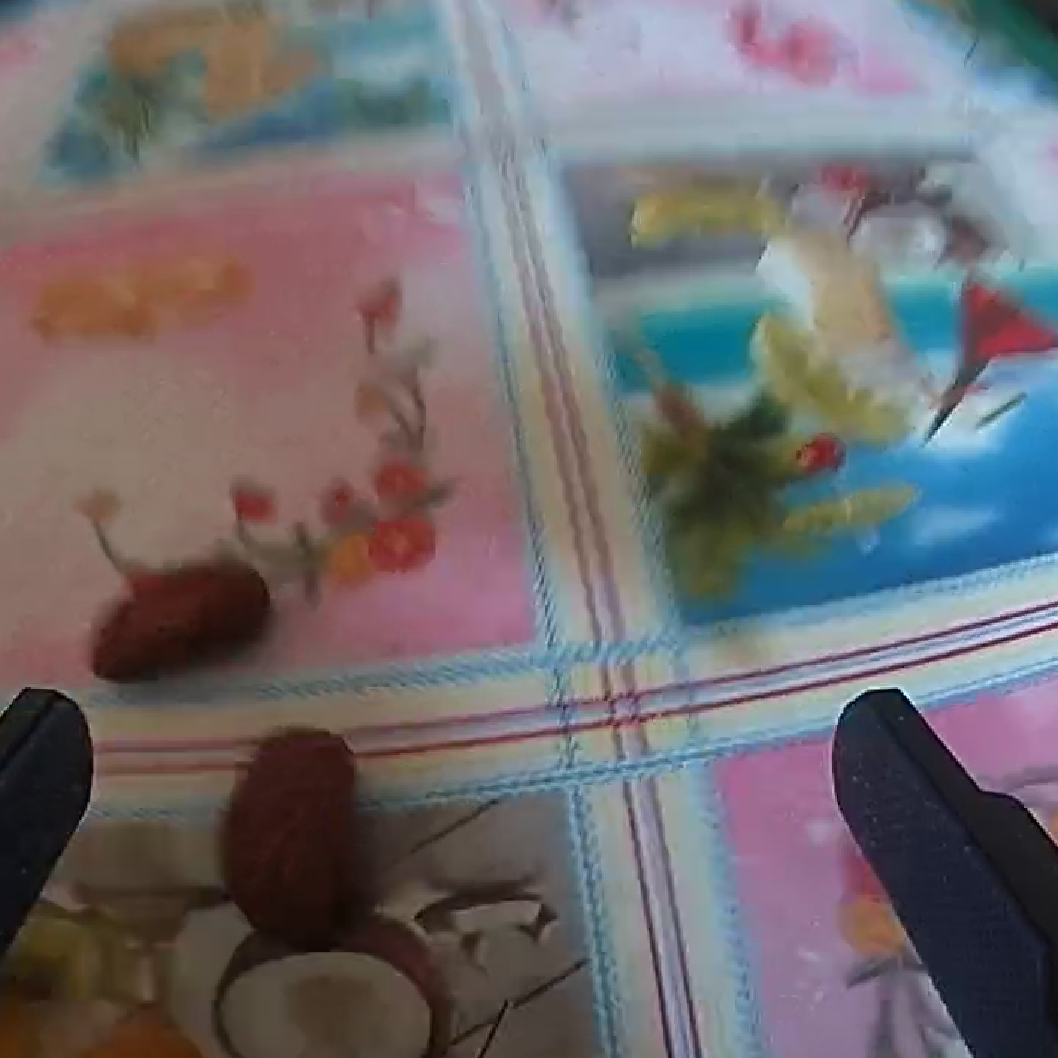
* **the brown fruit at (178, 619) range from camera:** 135 millimetres.
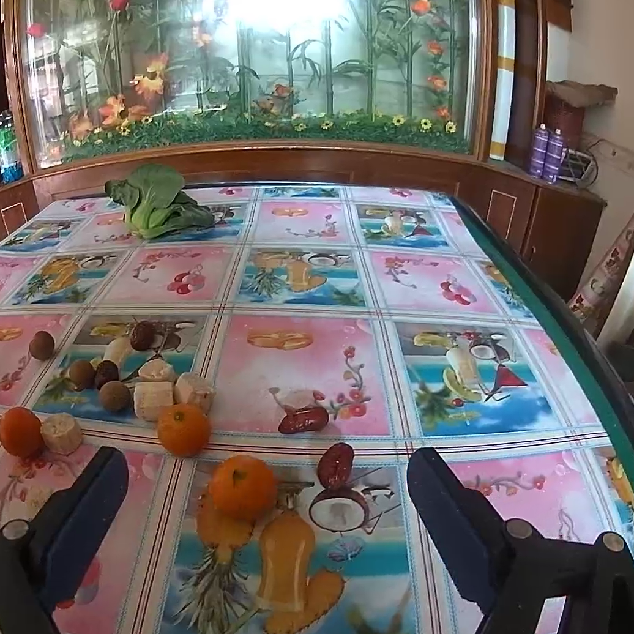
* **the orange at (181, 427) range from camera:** 209 millimetres.
